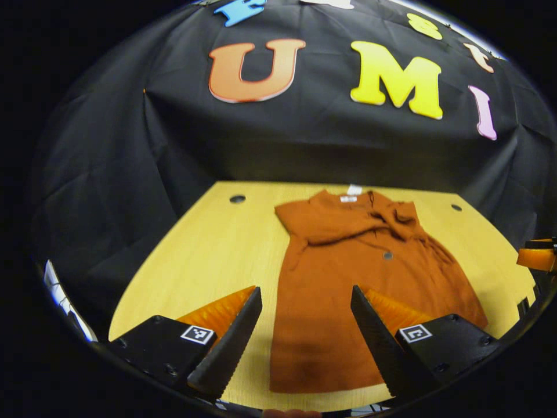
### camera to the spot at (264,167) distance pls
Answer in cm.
I'd say 57.6 cm.

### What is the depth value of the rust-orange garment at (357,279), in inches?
10.7 in.

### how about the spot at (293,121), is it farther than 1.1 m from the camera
No.

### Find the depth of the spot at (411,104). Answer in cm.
Its depth is about 34.2 cm.

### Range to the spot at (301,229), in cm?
Its depth is about 38.1 cm.

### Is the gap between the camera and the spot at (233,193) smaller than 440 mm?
No.

